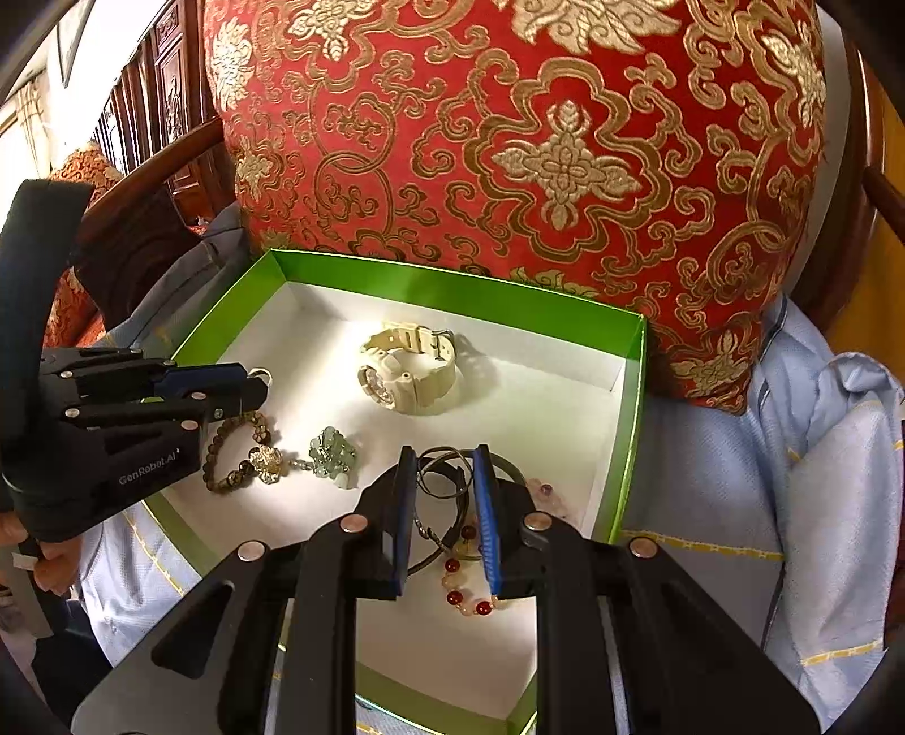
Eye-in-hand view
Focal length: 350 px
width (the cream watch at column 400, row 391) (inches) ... 2.3
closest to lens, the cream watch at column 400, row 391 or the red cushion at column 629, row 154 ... red cushion
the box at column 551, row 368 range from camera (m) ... 0.218
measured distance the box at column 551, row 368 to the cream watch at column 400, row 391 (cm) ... 9.7
